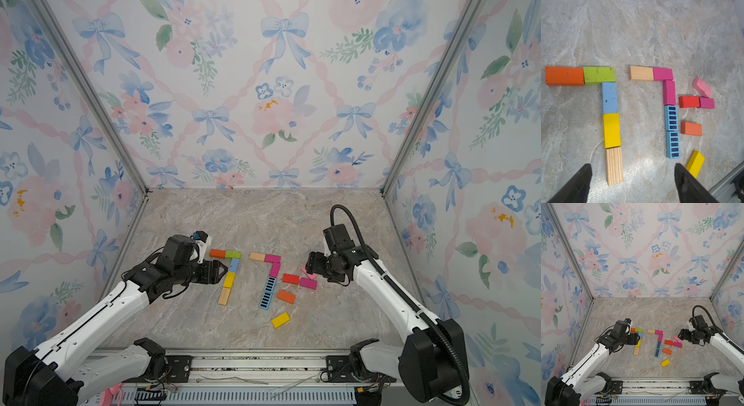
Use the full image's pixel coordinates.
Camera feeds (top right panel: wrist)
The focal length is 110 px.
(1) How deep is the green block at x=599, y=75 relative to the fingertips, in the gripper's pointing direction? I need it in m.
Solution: 0.165 m from the fingertips.
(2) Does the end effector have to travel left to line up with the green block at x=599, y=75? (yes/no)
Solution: Yes
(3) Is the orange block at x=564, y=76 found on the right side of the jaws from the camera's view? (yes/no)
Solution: No
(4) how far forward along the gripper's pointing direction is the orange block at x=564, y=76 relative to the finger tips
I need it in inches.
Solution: About 5.6 in, forward only.
